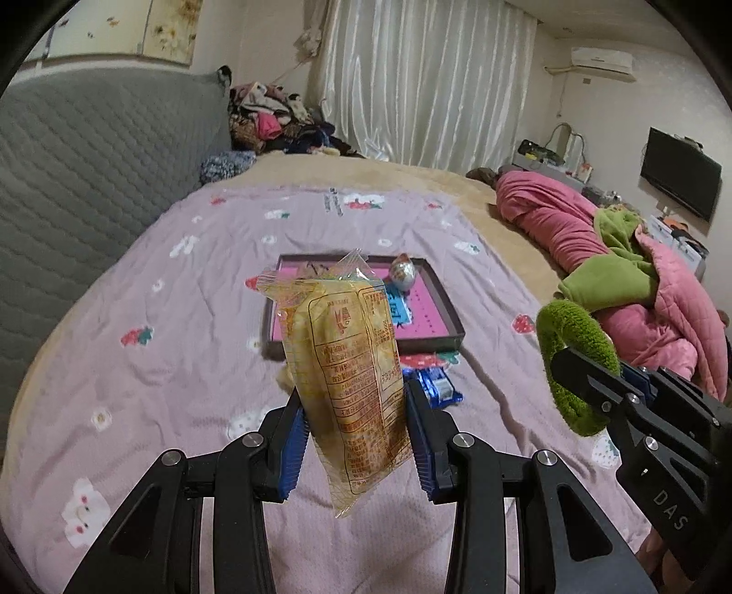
Which fits the blank to make this true, farther from or closer to: 'the blue wrapper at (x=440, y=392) is ___ the camera than the round foil-wrapped ball'? closer to
If the camera fired its flash, would the blue wrapper catch more of that light than the round foil-wrapped ball? yes
